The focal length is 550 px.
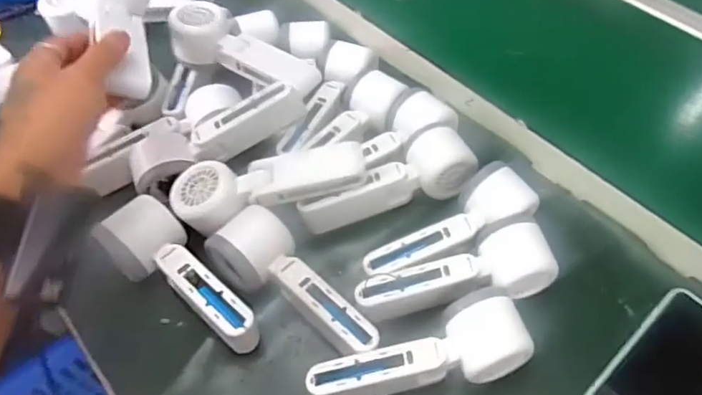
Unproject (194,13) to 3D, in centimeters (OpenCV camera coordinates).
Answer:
(-15.7, -19.0, 57.8)

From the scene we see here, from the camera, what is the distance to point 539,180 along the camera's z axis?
527 millimetres

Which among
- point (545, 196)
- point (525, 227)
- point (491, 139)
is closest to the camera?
point (525, 227)

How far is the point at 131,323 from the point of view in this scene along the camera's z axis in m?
0.524

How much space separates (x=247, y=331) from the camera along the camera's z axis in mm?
444

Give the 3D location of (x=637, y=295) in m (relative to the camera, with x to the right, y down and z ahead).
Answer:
(0.247, 0.085, 0.455)

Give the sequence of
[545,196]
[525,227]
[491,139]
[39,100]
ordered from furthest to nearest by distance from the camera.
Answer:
[491,139] > [545,196] > [525,227] > [39,100]

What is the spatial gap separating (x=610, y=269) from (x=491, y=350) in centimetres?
14.2

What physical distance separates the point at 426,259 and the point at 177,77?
0.335 metres

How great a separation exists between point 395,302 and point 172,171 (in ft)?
0.786

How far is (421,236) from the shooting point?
46.9cm

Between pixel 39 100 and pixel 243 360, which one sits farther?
pixel 243 360

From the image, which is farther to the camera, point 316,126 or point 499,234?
point 316,126

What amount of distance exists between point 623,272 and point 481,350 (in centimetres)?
15.7

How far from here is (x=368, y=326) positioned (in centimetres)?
43.7

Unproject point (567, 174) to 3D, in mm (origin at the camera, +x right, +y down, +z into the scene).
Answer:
(224, -23, 543)

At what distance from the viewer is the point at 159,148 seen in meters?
0.543

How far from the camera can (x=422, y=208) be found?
1.720 ft

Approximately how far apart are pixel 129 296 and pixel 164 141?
14.1 centimetres

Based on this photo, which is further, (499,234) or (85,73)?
(499,234)

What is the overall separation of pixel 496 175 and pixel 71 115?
0.331 meters

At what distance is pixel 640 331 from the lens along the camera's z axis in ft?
1.441

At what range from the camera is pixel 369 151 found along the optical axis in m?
0.526
